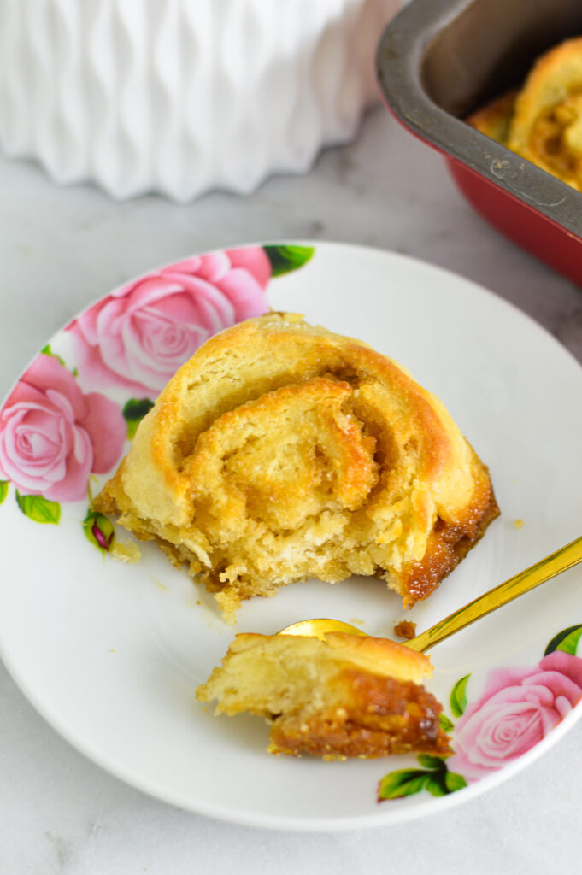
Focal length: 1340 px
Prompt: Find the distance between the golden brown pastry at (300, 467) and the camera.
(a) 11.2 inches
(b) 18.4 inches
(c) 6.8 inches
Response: (a) 11.2 inches

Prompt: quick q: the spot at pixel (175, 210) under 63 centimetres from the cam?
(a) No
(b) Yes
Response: (b) Yes

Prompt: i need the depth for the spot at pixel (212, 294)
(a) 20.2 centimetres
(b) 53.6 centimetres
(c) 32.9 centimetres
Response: (c) 32.9 centimetres

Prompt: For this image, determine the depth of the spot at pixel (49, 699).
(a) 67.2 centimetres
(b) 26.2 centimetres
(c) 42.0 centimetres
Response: (b) 26.2 centimetres

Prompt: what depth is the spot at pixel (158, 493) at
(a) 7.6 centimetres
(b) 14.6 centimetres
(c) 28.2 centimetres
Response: (c) 28.2 centimetres

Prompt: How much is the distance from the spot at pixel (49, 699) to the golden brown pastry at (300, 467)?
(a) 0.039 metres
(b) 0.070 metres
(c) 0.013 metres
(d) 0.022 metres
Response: (b) 0.070 metres

